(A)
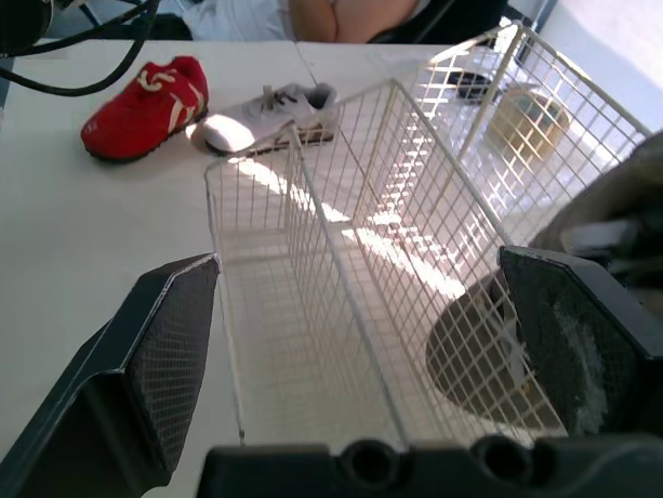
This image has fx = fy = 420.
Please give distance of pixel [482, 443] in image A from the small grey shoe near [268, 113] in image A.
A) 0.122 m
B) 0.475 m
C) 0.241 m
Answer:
B
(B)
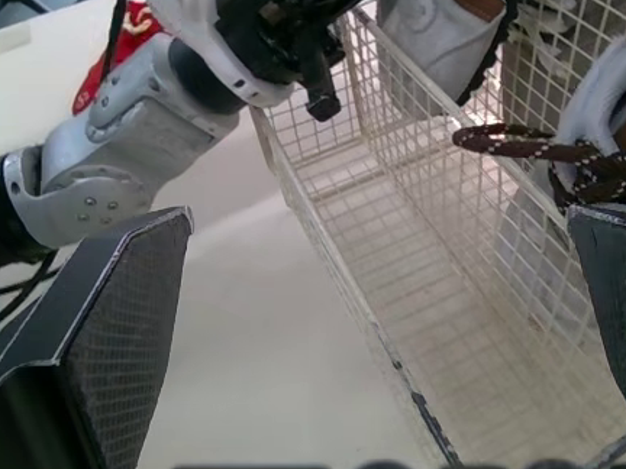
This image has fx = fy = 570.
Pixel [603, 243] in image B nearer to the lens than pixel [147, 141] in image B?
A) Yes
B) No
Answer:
A
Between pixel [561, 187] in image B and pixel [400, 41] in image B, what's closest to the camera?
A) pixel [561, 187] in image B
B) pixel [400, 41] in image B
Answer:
A
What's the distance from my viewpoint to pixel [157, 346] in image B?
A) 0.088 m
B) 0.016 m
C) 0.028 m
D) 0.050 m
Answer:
A
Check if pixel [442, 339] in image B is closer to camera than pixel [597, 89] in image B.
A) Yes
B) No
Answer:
B
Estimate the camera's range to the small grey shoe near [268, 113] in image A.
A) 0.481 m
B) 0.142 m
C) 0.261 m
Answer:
A
